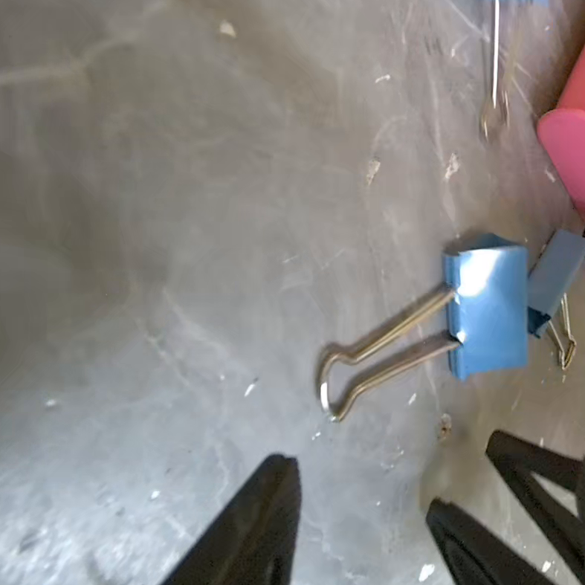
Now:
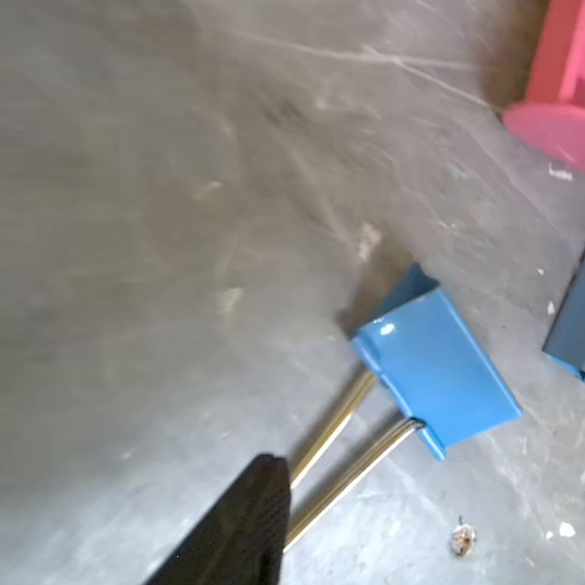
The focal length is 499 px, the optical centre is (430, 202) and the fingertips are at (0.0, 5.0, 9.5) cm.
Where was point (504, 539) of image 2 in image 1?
[464, 437]
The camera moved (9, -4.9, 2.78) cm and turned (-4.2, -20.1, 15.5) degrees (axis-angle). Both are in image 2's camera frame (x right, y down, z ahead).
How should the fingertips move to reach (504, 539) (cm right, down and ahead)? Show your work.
Same point in image 1: (464, 437)
Lens distortion: small
Corrected for the turn = (464, 437) rotated by (4.2, 20.1, -15.5) degrees = (711, 374)
Shift in x = 711 − 504 = 207 px
Pixels from centre = 711 − 430 = 281 px
Depth = (focal length × move right − pixels from centre × move ahead) ÷ shift = (499 × 9 − 281 × 2.78) ÷ 207 = (4491 − 781.18) ÷ 207 = 3709.82 ÷ 207 = 17.9 cm
Right of the camera ≈ 2.6 cm
Down from the camera ≈ 11.4 cm
Offset = (right, down, depth) − fingertips = (2.6, 11.4, 17.9) − (0.0, 5.0, 9.5) = (2.6, 6.4, 8.4) cm
Between the fingers? no
